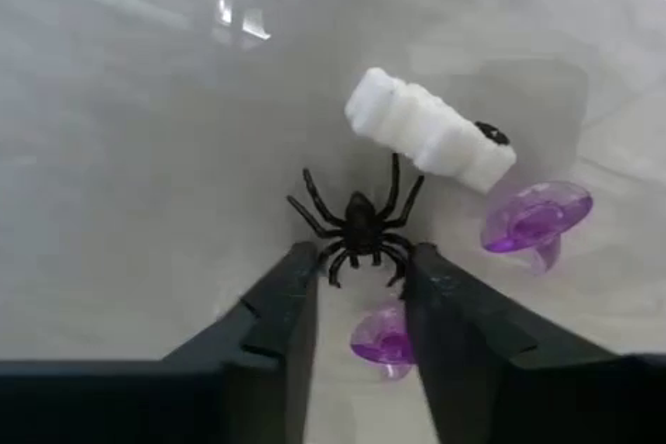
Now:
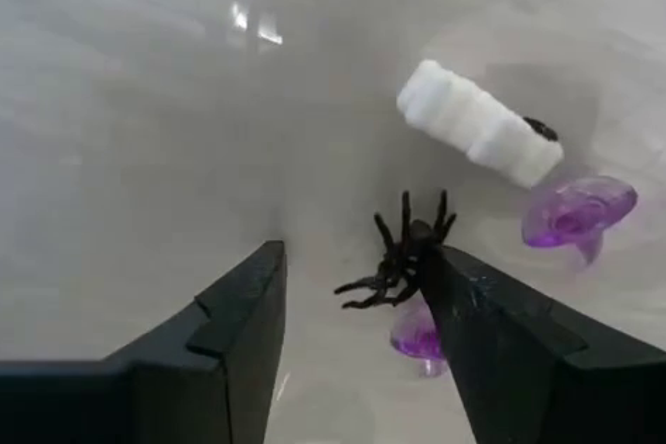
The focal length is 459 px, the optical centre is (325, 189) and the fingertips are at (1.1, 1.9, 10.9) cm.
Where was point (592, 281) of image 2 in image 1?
[554, 284]
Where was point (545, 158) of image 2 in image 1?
[497, 163]
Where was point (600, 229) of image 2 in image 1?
[557, 234]
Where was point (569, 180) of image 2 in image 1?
[529, 184]
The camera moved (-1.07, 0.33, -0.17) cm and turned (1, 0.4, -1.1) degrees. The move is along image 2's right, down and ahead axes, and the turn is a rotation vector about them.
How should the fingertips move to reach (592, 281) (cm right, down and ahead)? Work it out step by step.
Match in image 1: (554, 284)
Lens distortion: small
Without the rotation = (554, 284) rotated by (-1, -0.4, 1.1) degrees = (549, 296)
Parallax in x = 549 - 592 = -43 px
Pixels from centre = 549 - 325 = 224 px
Depth = (focal length * move right - pixels from centre * move ahead) / parallax = (459 * (-1.07) - 224 * (-0.17)) / (-43) = (-491.13 - (-38.08)) / (-43) = -453.05 / (-43) = 10.5 cm
Right of the camera = (x - centre x) * depth / focal length = (592 - 325) * 10.5 / 459 = 6.1 cm
Down from the camera = (y - centre y) * depth / focal length = (281 - 189) * 10.5 / 459 = 2.1 cm
Offset = (right, down, depth) - fingertips = (6.1, 2.1, 10.5) - (1.1, 1.9, 10.9) = (5.0, 0.2, -0.4) cm
Between the fingers? no
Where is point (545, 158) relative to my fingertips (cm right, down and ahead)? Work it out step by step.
Match in image 1: (497, 163)
Lens distortion: small
Without the rotation = (497, 163) rotated by (-1, -0.4, 1.1) degrees = (494, 174)
Parallax in x = 494 - 545 = -51 px
Pixels from centre = 494 - 325 = 169 px
Depth = (focal length * move right - pixels from centre * move ahead) / parallax = (459 * (-1.07) - 169 * (-0.17)) / (-51) = (-491.13 - (-28.73)) / (-51) = -462.4 / (-51) = 9.1 cm
Right of the camera = (x - centre x) * depth / focal length = (545 - 325) * 9.1 / 459 = 4.4 cm
Down from the camera = (y - centre y) * depth / focal length = (158 - 189) * 9.1 / 459 = -0.6 cm
Offset = (right, down, depth) - fingertips = (4.4, -0.6, 9.1) - (1.1, 1.9, 10.9) = (3.3, -2.5, -1.8) cm
Between the fingers? no
